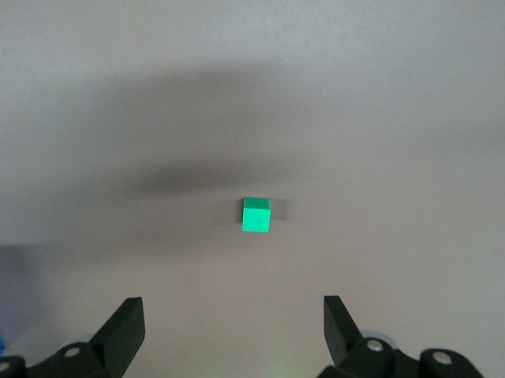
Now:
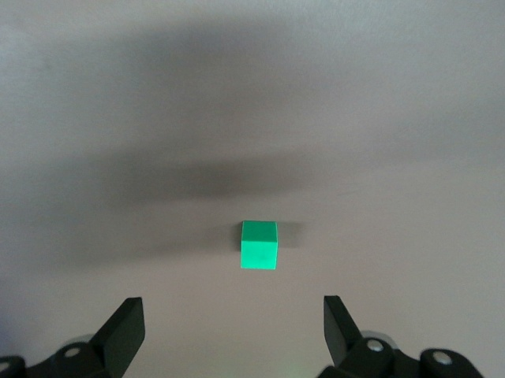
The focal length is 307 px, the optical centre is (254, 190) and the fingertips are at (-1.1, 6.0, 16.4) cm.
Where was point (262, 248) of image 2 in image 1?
[258, 214]
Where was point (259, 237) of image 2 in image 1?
[256, 206]
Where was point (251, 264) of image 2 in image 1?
[250, 227]
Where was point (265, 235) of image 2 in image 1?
[261, 205]
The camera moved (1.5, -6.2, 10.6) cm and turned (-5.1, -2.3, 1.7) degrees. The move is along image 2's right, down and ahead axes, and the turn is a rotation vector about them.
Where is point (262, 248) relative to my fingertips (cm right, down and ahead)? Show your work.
In image 1: (258, 214)
Lens distortion: small
Without the rotation = (258, 214) rotated by (5.1, 2.3, -1.7) degrees = (271, 186)
Parallax in y = 186 - 248 = -62 px
Pixels from centre = 186 - 190 = -4 px
Depth = (focal length · move down - pixels from centre · move ahead) / parallax = (307 · (-6.2) - (-4) · 10.6) / (-62) = (-1903.4 - (-42.4)) / (-62) = -1861 / (-62) = 30.0 cm
Right of the camera = (x - centre x) · depth / focal length = (262 - 254) · 30.0 / 307 = 0.8 cm
Down from the camera = (y - centre y) · depth / focal length = (248 - 190) · 30.0 / 307 = 5.7 cm
Offset = (right, down, depth) - fingertips = (0.8, 5.7, 30.0) - (-1.1, 6.0, 16.4) = (1.9, -0.3, 13.6) cm
Between the fingers? no
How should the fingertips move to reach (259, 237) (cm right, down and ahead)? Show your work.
In image 1: (256, 206)
Lens distortion: small
Without the rotation = (256, 206) rotated by (5.1, 2.3, -1.7) degrees = (268, 178)
Parallax in y = 178 - 237 = -59 px
Pixels from centre = 178 - 190 = -12 px
Depth = (focal length · move down - pixels from centre · move ahead) / parallax = (307 · (-6.2) - (-12) · 10.6) / (-59) = (-1903.4 - (-127.2)) / (-59) = -1776.2 / (-59) = 30.1 cm
Right of the camera = (x - centre x) · depth / focal length = (259 - 254) · 30.1 / 307 = 0.5 cm
Down from the camera = (y - centre y) · depth / focal length = (237 - 190) · 30.1 / 307 = 4.6 cm
Offset = (right, down, depth) - fingertips = (0.5, 4.6, 30.1) - (-1.1, 6.0, 16.4) = (1.6, -1.4, 13.7) cm
Between the fingers? no
